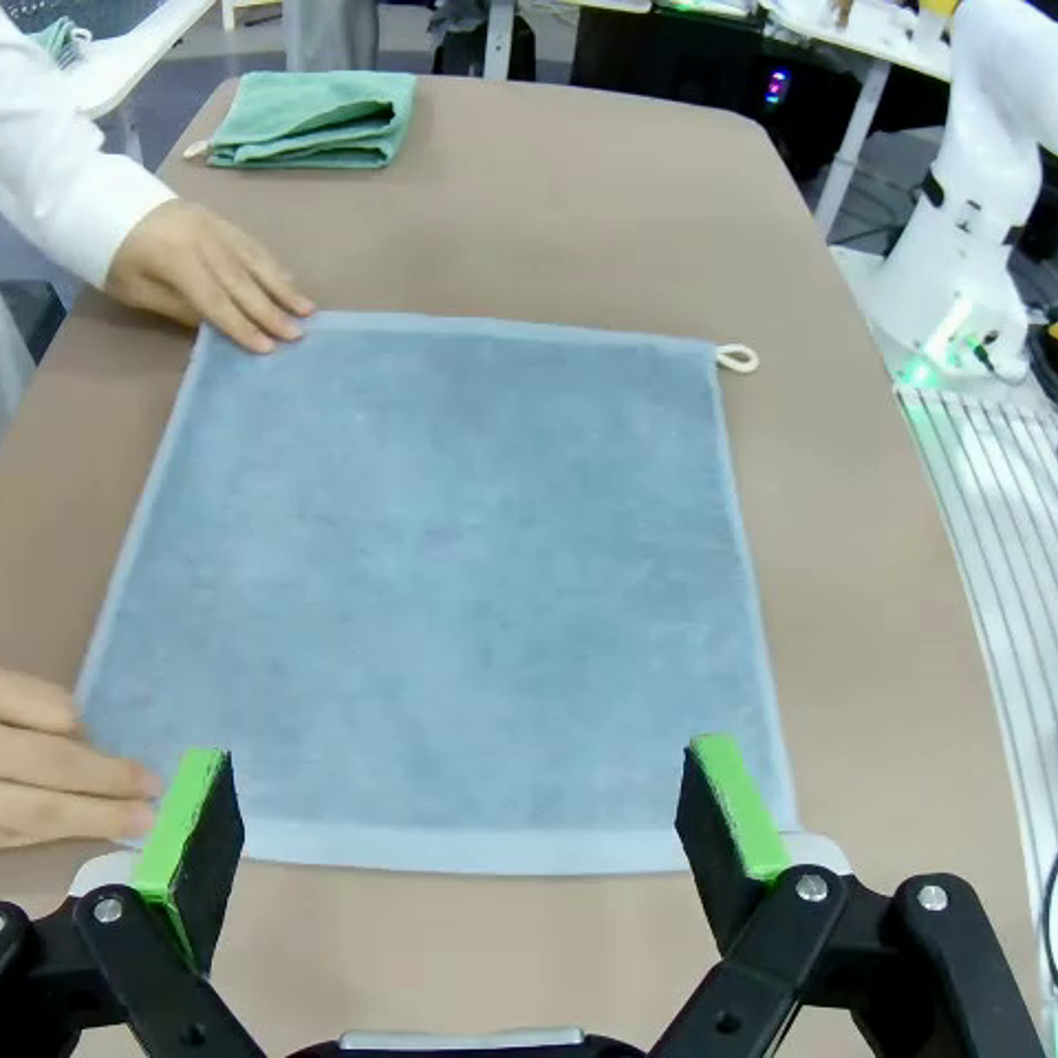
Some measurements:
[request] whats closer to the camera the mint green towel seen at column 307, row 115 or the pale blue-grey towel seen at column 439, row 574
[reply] the pale blue-grey towel
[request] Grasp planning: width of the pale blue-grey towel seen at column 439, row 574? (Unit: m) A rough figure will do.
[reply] 0.34 meters
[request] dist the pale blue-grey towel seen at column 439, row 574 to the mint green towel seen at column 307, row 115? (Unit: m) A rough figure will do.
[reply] 0.50 meters
